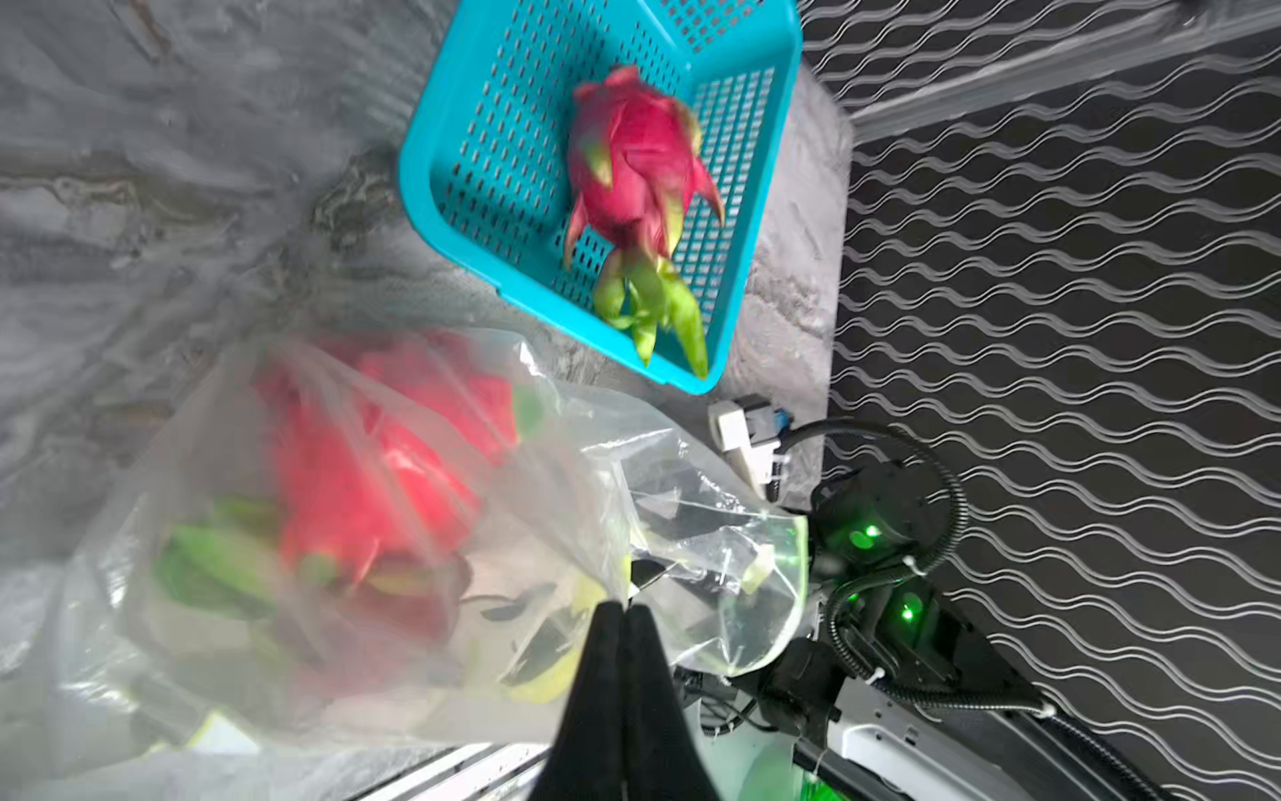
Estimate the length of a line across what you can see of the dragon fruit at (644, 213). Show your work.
Real span ≈ 17.6 cm
Edges: (639, 354), (650, 86)
Span in pixels = √((650 - 639)² + (354 - 86)²) = 268 px
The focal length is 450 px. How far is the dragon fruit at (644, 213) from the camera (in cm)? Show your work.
Depth = focal length × real span / span in pixels = 450 × 17.6 / 268 = 29.6 cm
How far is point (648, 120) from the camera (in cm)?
30.5
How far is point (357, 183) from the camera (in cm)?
27.2
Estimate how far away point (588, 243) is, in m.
0.393
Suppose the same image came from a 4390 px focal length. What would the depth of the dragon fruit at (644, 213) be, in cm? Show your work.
Depth = focal length × real span / span in pixels = 4390 × 17.6 / 268 = 288.3 cm
